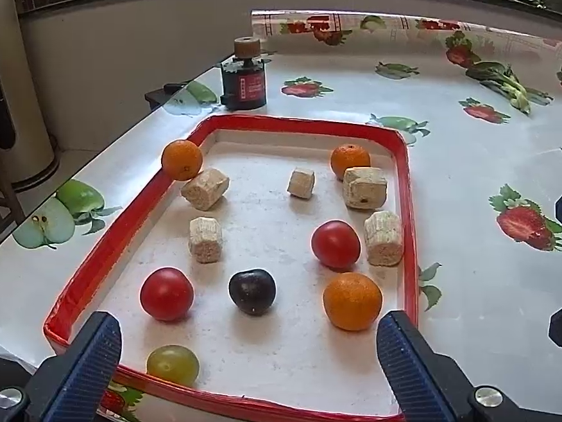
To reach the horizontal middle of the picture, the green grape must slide right.
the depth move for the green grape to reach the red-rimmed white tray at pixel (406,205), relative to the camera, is farther
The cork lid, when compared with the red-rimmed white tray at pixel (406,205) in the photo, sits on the left.
